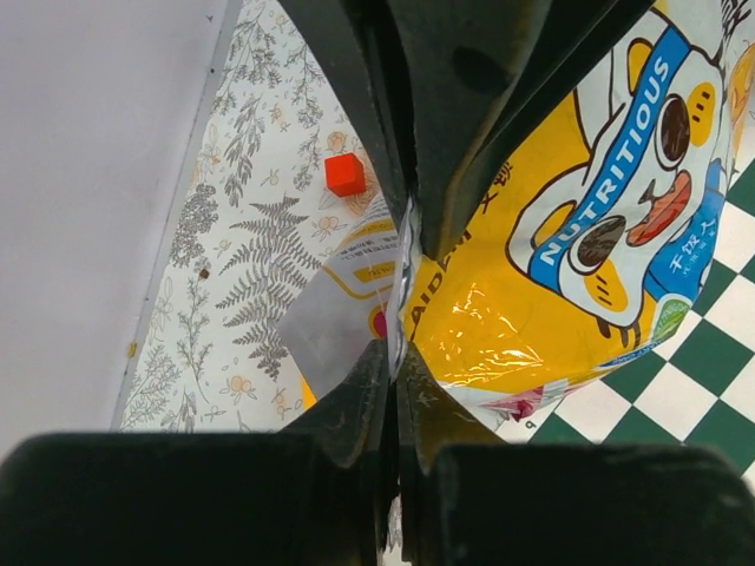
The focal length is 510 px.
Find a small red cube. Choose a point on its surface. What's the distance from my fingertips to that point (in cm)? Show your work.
Where the fingertips would meet: pixel (392, 352), depth ≈ 14.9 cm
Small red cube: pixel (343, 168), depth ≈ 40.5 cm
Forward = object depth - fingertip depth = 40.5 - 14.9 = 25.6 cm
Right of the fingertips ≈ -4.3 cm
Down from the fingertips ≈ -11.5 cm
Total distance = √(forward² + right² + down²) = √(25.6² + (-4.3)² + (-11.5)²) = 28.4 cm
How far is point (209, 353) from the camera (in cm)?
44.3
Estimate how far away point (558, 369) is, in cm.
18.6
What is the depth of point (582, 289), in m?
0.191
